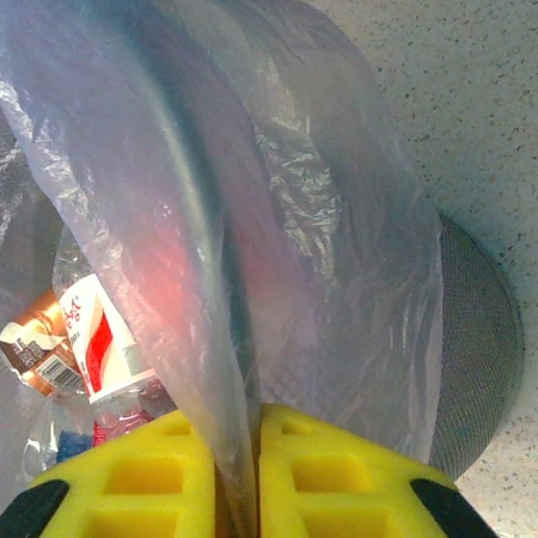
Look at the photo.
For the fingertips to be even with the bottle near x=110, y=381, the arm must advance eight centimetres.
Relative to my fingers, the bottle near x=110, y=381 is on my left.
